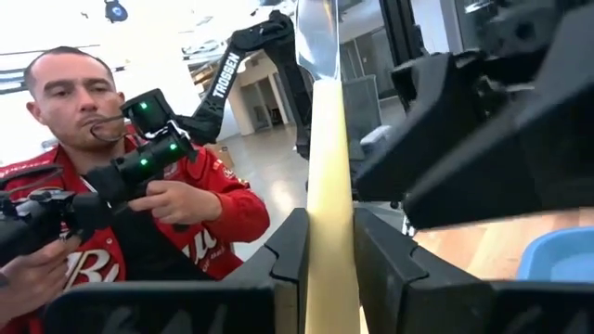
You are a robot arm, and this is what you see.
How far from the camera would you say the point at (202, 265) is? 660mm
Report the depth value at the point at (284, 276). 60mm
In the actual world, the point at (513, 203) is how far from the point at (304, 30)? 119mm
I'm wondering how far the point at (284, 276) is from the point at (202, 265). 662mm
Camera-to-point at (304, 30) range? 153mm
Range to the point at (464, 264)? 364mm
